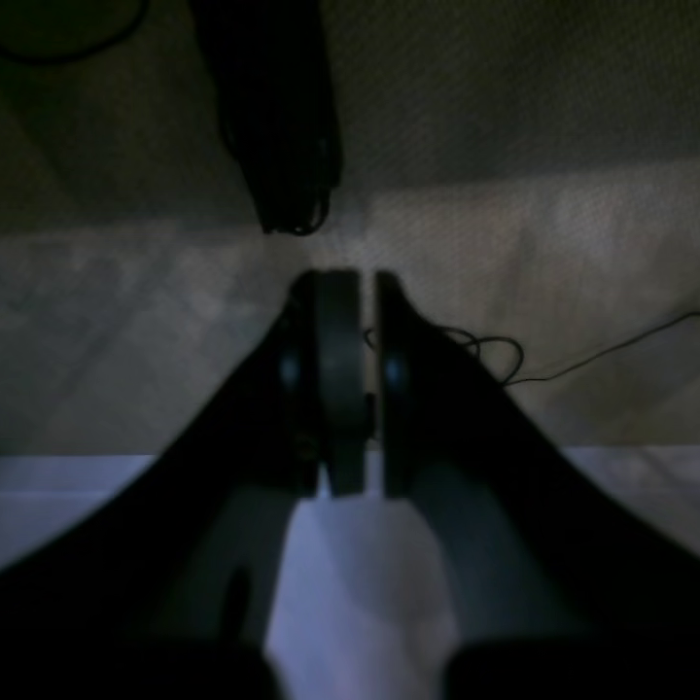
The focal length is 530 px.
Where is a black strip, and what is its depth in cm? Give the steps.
Position in the image: (279, 117)
Edges: (219, 122), (334, 103)
Apparent span = sqrt((334 - 219)^2 + (122 - 103)^2) = 117 px
Physical span: about 12.5 cm
Distance from the camera = focal length * physical span / apparent span = 530 * 12.5 / 117 = 56.6 cm
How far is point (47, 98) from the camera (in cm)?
59.0
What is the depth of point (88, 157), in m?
0.64
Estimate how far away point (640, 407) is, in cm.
100.7
